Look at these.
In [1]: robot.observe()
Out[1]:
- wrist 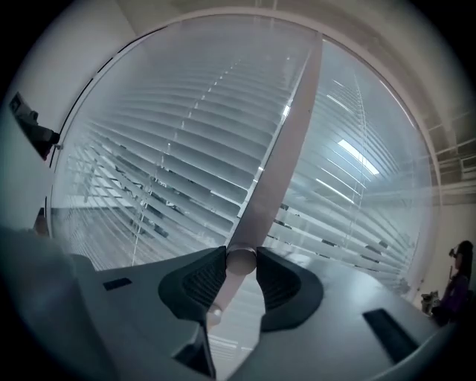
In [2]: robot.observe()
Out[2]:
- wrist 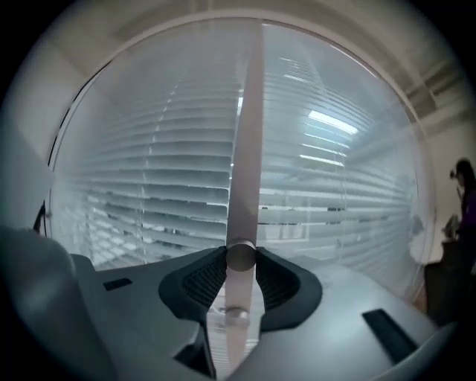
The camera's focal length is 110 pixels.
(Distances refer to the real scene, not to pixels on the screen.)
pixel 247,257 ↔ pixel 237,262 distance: 0.01 meters
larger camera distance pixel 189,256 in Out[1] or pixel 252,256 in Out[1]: pixel 252,256 in Out[1]
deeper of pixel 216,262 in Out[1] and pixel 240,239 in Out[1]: pixel 240,239 in Out[1]
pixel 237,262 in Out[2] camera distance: 0.10 meters
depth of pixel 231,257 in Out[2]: 0.10 meters
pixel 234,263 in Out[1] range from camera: 0.10 meters
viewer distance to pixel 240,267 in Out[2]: 0.10 meters
